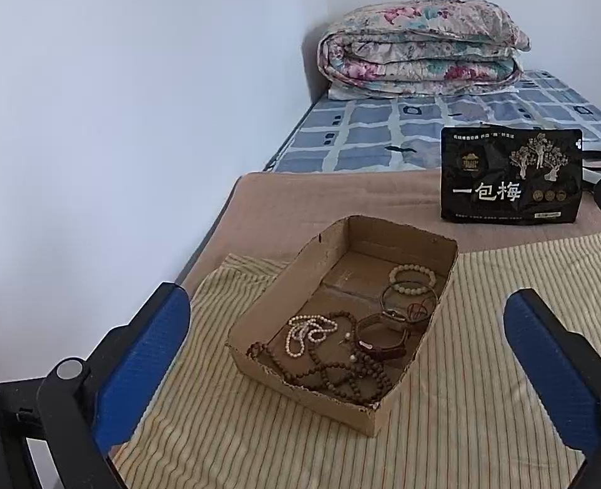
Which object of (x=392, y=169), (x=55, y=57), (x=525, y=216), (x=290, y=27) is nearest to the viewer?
(x=55, y=57)

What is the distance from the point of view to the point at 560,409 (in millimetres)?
75

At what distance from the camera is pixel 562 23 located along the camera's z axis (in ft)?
4.062

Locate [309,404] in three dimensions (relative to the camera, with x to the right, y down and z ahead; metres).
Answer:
(0.005, 0.153, 0.346)

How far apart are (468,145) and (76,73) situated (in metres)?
0.544

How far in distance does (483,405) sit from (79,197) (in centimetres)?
47.6

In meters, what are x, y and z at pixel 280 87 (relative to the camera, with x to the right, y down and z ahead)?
(-0.061, -0.421, 0.987)

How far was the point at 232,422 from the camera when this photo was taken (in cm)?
36.7

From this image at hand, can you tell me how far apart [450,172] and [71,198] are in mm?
518

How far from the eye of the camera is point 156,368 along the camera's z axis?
0.337 ft

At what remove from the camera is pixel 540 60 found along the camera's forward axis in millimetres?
1380

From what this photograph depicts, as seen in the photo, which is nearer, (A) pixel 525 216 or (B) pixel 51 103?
(B) pixel 51 103

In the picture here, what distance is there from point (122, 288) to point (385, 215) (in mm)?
422

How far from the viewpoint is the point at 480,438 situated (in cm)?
30.0

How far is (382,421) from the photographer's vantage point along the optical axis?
12.80 inches

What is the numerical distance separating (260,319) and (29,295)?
0.252 m

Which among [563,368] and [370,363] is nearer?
[563,368]

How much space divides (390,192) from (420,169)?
0.106 metres

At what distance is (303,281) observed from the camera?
18.80 inches

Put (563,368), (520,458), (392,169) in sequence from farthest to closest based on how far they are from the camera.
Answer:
(392,169) > (520,458) > (563,368)

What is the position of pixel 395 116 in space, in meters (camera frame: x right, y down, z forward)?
(0.274, -0.367, 1.049)

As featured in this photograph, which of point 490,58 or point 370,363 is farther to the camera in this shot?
point 490,58

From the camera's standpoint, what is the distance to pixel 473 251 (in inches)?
20.22
